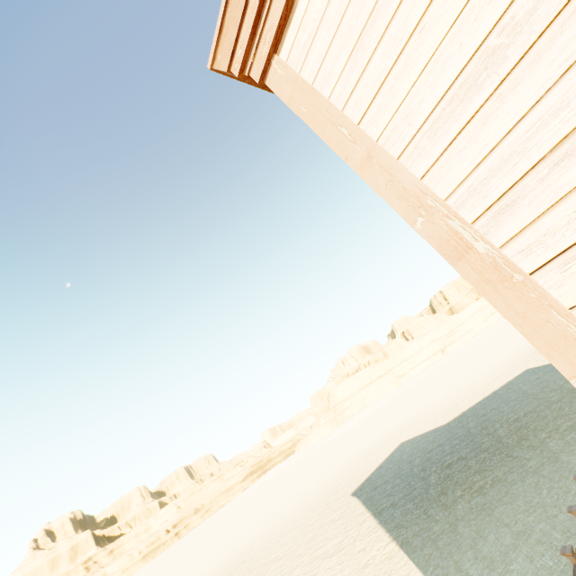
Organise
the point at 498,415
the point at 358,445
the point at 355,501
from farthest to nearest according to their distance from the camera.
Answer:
the point at 358,445, the point at 355,501, the point at 498,415

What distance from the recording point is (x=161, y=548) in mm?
67500

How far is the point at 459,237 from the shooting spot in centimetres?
130

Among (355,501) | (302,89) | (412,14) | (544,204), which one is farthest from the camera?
(355,501)

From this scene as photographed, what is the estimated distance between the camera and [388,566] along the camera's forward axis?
8.97 metres

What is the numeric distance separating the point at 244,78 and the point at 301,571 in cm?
1733

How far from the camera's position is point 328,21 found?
165 cm

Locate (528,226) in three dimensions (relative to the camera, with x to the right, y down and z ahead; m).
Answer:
(0.95, -0.24, 1.14)

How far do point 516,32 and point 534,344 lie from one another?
119 cm

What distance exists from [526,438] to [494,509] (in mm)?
4112

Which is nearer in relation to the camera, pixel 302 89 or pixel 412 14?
pixel 412 14

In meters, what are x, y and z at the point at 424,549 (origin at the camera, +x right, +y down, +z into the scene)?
(4.09, 7.85, 8.65)

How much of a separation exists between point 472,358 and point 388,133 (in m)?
50.6

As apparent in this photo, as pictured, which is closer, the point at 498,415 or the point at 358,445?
the point at 498,415

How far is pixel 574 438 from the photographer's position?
9.09 metres

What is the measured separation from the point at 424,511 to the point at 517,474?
3589mm

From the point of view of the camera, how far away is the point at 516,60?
1.09 metres

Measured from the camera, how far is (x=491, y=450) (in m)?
11.8

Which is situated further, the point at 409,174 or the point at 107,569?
the point at 107,569

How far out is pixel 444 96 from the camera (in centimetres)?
128

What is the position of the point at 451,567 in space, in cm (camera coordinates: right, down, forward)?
(415, 710, 732)

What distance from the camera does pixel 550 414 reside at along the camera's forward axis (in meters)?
11.6

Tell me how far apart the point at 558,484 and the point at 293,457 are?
80.4 metres
